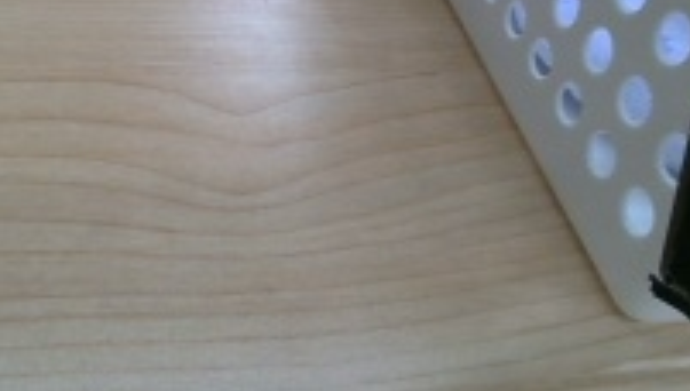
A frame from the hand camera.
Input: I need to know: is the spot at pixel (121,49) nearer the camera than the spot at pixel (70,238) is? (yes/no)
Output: No
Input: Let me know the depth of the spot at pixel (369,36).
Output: Approximately 0.210 meters
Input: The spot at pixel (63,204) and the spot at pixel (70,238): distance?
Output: Approximately 0.009 meters
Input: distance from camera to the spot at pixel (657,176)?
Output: Approximately 0.148 meters
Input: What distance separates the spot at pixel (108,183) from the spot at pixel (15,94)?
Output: Approximately 0.036 meters
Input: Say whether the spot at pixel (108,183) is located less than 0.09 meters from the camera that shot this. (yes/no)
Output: No
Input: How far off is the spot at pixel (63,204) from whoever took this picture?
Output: Approximately 0.152 meters
